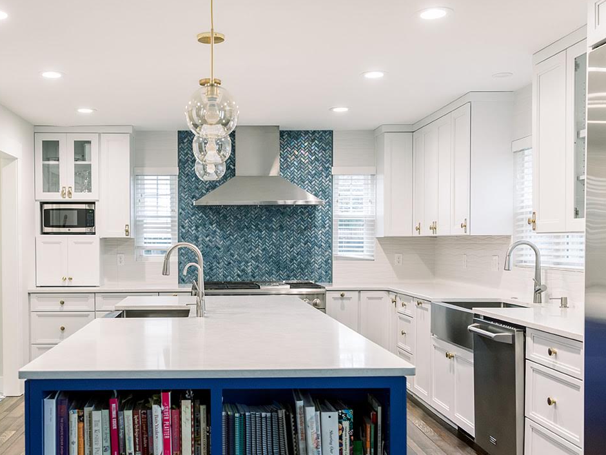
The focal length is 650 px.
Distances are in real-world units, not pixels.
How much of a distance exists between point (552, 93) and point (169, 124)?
3.53 meters

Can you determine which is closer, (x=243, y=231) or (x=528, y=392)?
(x=528, y=392)

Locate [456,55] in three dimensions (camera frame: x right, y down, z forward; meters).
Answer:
(0.89, -1.01, 4.07)

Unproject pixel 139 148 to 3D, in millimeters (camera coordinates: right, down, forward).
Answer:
(-1637, -789, 6420)

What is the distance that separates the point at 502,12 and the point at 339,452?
2.31m

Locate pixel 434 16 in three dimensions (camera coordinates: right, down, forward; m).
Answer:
(0.63, -1.03, 3.37)

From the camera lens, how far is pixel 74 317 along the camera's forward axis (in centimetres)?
567

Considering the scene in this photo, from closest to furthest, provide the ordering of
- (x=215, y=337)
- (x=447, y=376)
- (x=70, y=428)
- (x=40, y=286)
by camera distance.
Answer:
(x=70, y=428) → (x=215, y=337) → (x=447, y=376) → (x=40, y=286)

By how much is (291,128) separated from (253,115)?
0.86m

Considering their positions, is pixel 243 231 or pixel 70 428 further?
pixel 243 231

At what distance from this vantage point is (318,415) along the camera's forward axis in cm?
210

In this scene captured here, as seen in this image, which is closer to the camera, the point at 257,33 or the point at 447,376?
the point at 257,33

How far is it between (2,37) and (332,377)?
2.61m

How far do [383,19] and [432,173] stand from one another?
2542 mm

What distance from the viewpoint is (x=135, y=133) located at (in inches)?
251

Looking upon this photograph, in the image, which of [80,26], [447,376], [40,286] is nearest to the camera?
[80,26]

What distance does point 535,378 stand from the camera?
3.40 meters

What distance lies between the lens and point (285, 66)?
420 cm

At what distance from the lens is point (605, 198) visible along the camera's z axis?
269 centimetres

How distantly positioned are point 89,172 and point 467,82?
3373 mm

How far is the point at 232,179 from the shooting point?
20.5ft

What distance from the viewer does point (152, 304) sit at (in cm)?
401

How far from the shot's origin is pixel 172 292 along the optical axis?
6.11 meters
